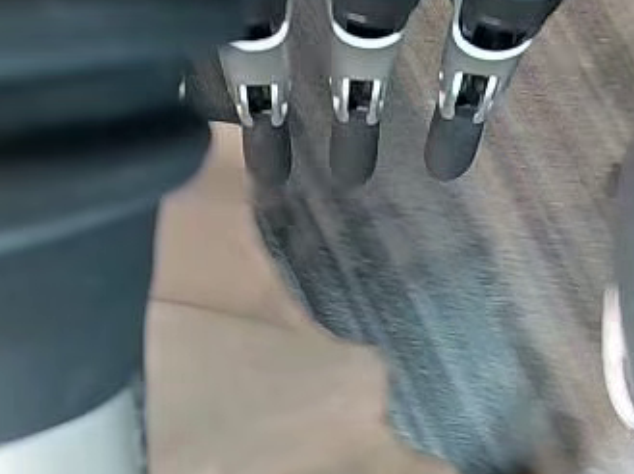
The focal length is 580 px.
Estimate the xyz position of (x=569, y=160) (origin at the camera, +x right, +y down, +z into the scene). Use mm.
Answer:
(245, -72, 578)

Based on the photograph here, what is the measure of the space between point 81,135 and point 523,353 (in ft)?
2.01

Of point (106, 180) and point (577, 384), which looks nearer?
point (106, 180)

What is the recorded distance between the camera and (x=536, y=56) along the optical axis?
58.6 centimetres

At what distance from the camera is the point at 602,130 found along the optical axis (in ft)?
1.85

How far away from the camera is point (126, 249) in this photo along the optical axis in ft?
0.21

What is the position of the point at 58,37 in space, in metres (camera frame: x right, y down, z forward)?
(-0.021, -0.016, 0.050)

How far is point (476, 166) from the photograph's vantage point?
0.62 m

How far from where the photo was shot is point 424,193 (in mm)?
646

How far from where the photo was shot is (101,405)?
6.5 cm

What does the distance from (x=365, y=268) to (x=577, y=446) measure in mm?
297

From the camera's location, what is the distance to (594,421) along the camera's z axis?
1.884 ft

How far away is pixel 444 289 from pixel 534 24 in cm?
54.1

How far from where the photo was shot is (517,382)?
0.61m

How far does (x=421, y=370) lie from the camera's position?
0.65m

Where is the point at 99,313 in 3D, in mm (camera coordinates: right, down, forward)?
(-23, 8, 62)

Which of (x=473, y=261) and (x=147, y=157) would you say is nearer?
(x=147, y=157)

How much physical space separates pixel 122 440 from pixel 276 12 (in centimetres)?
8.5

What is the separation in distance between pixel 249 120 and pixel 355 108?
2.8 centimetres

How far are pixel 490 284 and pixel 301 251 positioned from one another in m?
0.23
